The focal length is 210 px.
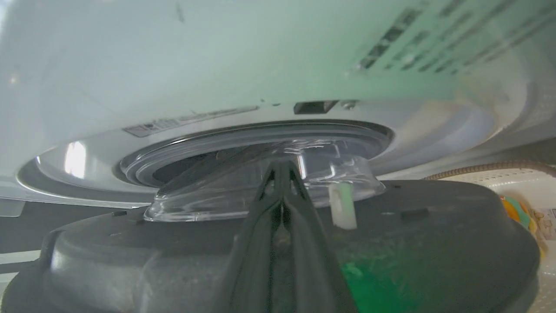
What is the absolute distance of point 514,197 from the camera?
0.360m
